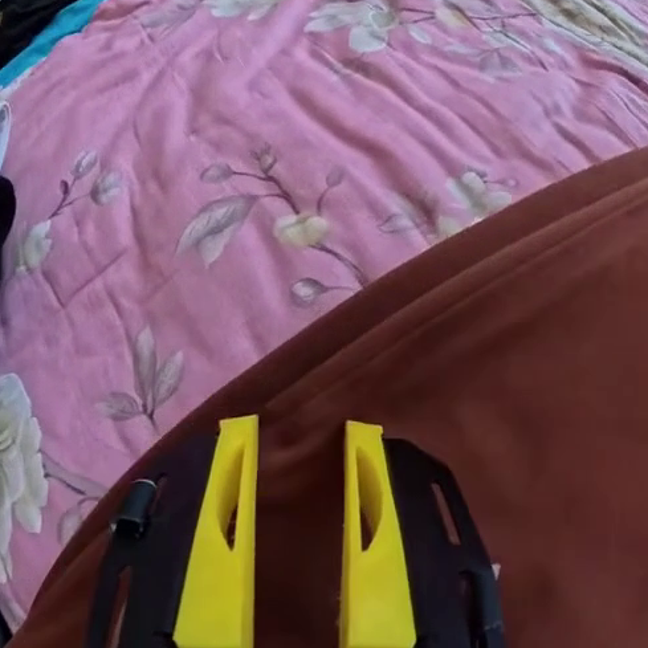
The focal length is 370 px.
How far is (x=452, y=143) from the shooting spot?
0.243 m

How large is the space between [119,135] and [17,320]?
0.584 ft

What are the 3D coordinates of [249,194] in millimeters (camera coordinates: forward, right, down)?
(241, -47, -87)

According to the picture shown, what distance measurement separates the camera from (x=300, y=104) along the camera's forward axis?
0.872 feet

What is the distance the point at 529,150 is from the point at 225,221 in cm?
21.6

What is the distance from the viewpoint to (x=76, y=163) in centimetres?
27.9

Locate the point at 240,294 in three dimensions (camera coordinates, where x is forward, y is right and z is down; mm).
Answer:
(221, -49, -18)

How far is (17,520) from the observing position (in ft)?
0.645

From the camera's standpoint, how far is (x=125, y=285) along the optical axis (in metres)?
0.243

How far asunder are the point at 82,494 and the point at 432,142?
334mm

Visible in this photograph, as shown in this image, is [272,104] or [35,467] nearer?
[35,467]

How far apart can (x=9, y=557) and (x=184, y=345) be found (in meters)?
0.233

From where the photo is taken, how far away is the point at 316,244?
22.3 cm

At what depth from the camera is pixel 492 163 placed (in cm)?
23.5

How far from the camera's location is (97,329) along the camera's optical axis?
23.7cm

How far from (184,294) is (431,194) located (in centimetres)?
16.5

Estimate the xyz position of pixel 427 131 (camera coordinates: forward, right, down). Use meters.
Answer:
(0.248, 0.072, -0.138)

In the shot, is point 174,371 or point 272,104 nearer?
point 174,371

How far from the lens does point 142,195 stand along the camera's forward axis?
0.259 meters

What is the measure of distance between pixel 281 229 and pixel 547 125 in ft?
0.729
